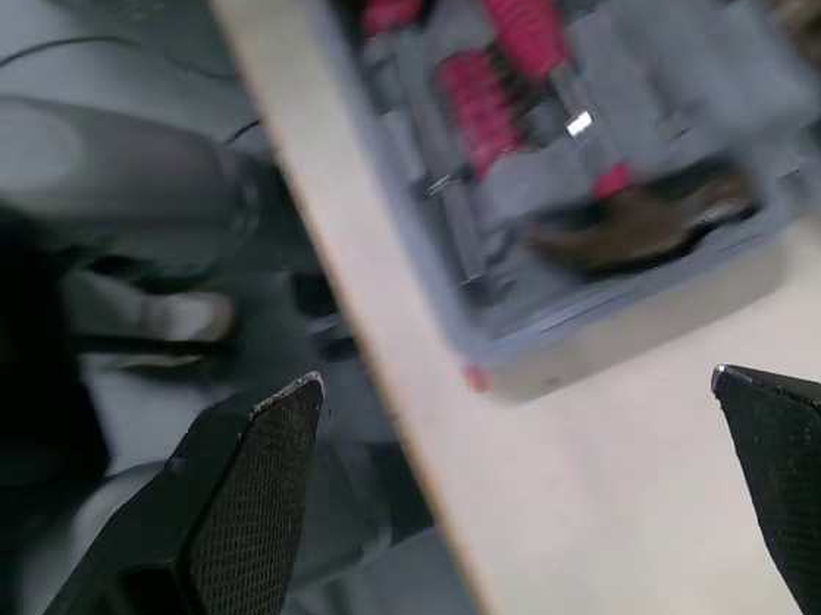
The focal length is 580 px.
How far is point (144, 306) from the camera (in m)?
0.821
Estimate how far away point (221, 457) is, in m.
0.069
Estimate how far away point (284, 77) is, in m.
0.234
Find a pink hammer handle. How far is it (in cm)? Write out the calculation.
Location: (523, 15)
Edge pixels: (500, 40), (559, 13)
Apparent size = √((559 − 500)² + (40 − 13)²) = 65 px
Real size ≈ 2.5 cm
Depth = focal length × real size / apparent size = 580 × 2.5 / 65 = 22.3 cm
